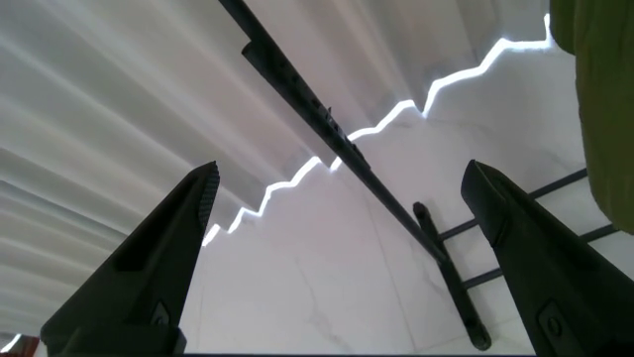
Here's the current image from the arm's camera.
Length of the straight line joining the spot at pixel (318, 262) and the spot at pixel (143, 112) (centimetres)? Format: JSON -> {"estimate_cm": 74.4}
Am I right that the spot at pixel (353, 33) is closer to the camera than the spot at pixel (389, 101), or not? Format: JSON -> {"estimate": true}
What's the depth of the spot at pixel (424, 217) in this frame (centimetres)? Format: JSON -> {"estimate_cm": 92.5}
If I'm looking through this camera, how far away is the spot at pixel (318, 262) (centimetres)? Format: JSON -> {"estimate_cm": 107.3}
